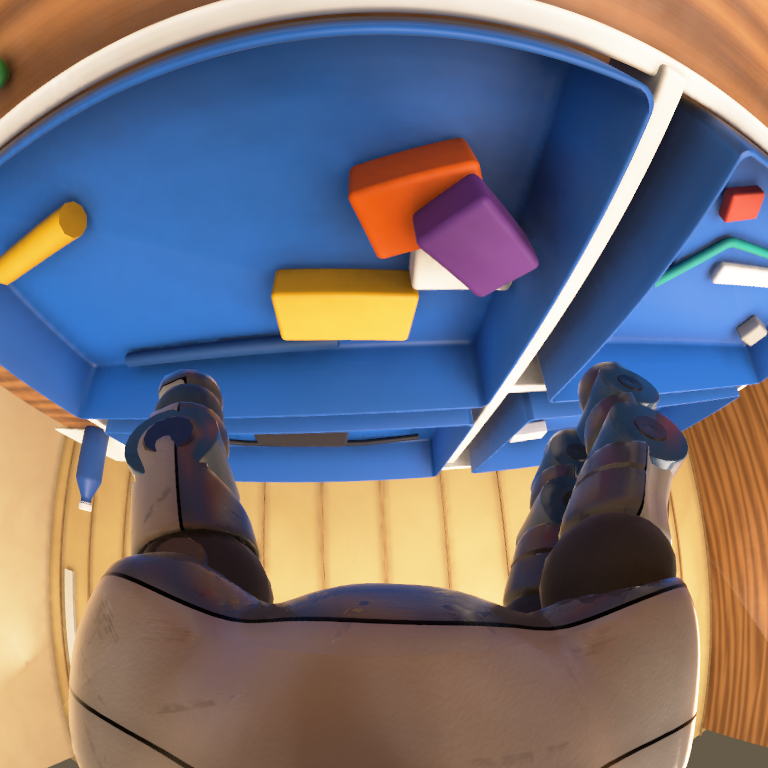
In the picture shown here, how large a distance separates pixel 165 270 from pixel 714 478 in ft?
6.219

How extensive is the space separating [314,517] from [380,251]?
1.105 meters

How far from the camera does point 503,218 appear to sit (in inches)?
5.22

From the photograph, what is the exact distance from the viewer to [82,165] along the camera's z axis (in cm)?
12.1

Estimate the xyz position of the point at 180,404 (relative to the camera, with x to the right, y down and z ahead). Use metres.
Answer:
(-0.057, 0.006, 0.086)

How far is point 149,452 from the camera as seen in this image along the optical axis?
0.068 meters

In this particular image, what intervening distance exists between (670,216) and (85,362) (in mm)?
533

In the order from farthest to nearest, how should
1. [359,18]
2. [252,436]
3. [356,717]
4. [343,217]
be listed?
[252,436] > [343,217] > [359,18] > [356,717]

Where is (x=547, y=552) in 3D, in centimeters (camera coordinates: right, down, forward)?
(4.1, 4.2, 7.3)

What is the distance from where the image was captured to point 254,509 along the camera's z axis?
112.3 centimetres

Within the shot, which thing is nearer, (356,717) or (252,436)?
(356,717)

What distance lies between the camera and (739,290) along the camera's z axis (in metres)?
0.237

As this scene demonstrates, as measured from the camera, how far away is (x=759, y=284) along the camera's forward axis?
205 millimetres

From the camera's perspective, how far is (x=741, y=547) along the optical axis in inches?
30.49

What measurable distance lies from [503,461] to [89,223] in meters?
0.644

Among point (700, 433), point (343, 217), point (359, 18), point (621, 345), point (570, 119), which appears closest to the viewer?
point (359, 18)

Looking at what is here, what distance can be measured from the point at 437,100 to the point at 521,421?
320mm

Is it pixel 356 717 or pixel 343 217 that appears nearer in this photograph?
pixel 356 717

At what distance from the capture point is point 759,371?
314mm

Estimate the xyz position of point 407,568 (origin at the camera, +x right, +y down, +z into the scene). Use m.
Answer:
(0.078, 0.615, 1.044)

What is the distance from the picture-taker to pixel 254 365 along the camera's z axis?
12.43 inches

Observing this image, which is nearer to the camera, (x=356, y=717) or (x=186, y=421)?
(x=356, y=717)

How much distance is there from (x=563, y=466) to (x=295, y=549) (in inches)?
45.82
